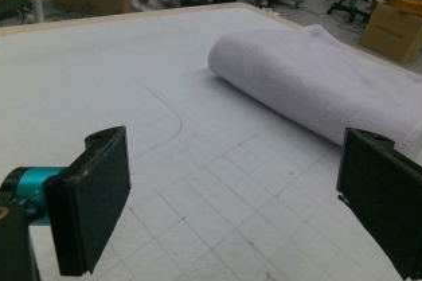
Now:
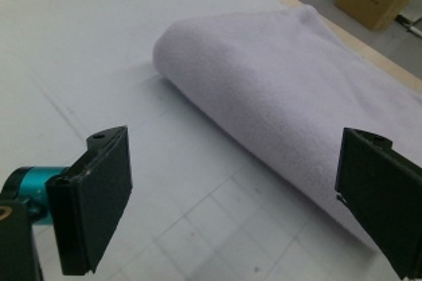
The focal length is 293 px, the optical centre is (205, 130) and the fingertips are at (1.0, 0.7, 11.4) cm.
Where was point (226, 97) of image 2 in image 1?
[260, 76]
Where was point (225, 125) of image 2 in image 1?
[261, 97]
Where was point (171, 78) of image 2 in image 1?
[221, 74]
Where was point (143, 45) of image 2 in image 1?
[198, 59]
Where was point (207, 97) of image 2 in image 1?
[247, 78]
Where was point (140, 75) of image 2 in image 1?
[199, 75]
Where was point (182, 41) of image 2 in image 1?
[227, 46]
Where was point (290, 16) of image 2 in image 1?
[303, 32]
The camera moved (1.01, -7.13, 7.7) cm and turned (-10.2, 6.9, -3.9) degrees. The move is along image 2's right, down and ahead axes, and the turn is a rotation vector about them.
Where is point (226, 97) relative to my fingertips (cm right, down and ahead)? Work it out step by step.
In image 1: (260, 76)
Lens distortion: small
Corrected for the turn = (260, 76) rotated by (10.2, -6.9, 3.9) degrees = (231, 24)
Parallax in y = 24 - 97 = -73 px
Pixels from centre = 24 - 130 = -106 px
Depth = (focal length · move down - pixels from centre · move ahead) / parallax = (293 · (-7.13) - (-106) · 7.7) / (-73) = (-2089.09 - (-816.2)) / (-73) = -1272.89 / (-73) = 17.4 cm
Right of the camera = (x - centre x) · depth / focal length = (226 - 205) · 17.4 / 293 = 1.2 cm
Down from the camera = (y - centre y) · depth / focal length = (97 - 130) · 17.4 / 293 = -2.0 cm
From the fingertips = (right, down, depth) - fingertips = (1.2, -2.0, 17.4) - (1.0, 0.7, 11.4) = (0.2, -2.7, 6.0) cm
Between the fingers? no
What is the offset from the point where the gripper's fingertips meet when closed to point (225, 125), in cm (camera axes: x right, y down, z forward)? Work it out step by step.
In image 1: (261, 97)
Lens distortion: small
Corrected for the turn = (261, 97) rotated by (10.2, -6.9, 3.9) degrees = (230, 46)
Parallax in y = 46 - 125 = -79 px
Pixels from centre = 46 - 130 = -84 px
Depth = (focal length · move down - pixels from centre · move ahead) / parallax = (293 · (-7.13) - (-84) · 7.7) / (-79) = (-2089.09 - (-646.8)) / (-79) = -1442.29 / (-79) = 18.3 cm
Right of the camera = (x - centre x) · depth / focal length = (225 - 205) · 18.3 / 293 = 1.2 cm
Down from the camera = (y - centre y) · depth / focal length = (125 - 130) · 18.3 / 293 = -0.3 cm
From the fingertips = (right, down, depth) - fingertips = (1.2, -0.3, 18.3) - (1.0, 0.7, 11.4) = (0.2, -1.0, 6.9) cm
Between the fingers? no
